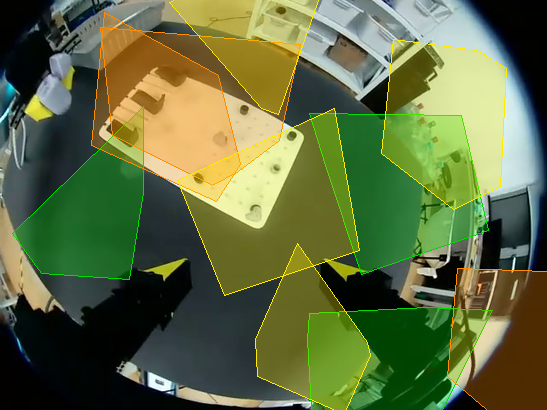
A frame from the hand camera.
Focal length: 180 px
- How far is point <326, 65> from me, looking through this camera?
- around 116.9 centimetres
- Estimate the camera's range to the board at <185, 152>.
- around 21.7 centimetres
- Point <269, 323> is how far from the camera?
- around 21.7 centimetres
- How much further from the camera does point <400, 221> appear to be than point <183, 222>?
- around 9.8 centimetres
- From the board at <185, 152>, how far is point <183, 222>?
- around 9.1 centimetres
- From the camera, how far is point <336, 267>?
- around 8.9 centimetres
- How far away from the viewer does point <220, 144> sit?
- around 20.4 centimetres
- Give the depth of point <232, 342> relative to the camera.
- around 20.0 centimetres
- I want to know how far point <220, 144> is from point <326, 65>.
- around 157.4 centimetres
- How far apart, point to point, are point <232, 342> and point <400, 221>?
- around 39.6 centimetres
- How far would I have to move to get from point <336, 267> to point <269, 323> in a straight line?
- around 19.3 centimetres
